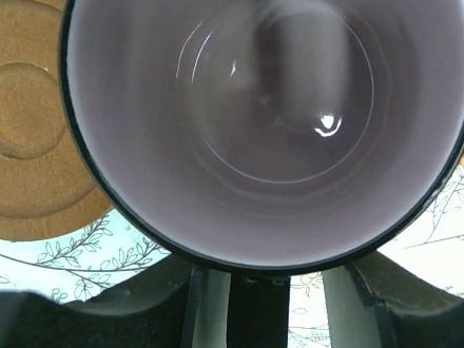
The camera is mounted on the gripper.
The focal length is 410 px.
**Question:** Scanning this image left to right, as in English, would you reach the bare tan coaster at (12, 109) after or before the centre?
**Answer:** Before

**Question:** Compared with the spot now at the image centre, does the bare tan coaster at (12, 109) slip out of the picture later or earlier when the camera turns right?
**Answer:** Earlier

